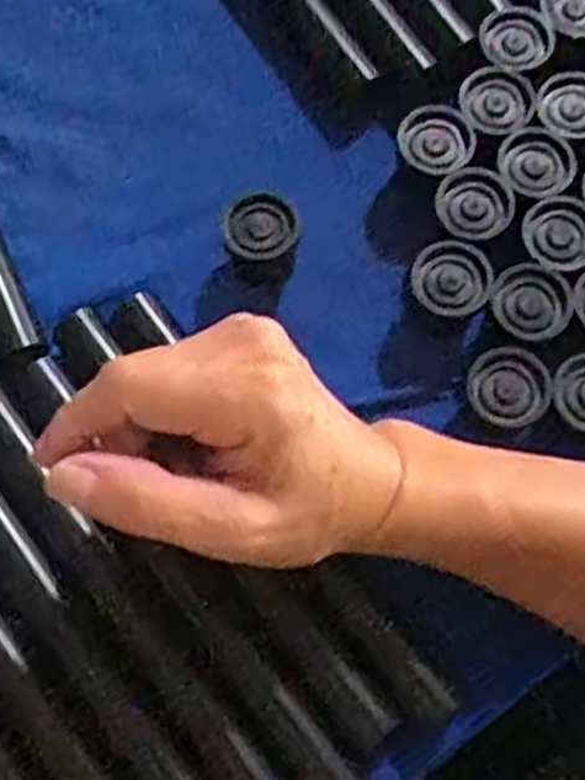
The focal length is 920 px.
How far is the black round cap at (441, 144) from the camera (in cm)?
42.7
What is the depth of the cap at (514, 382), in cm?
38.7
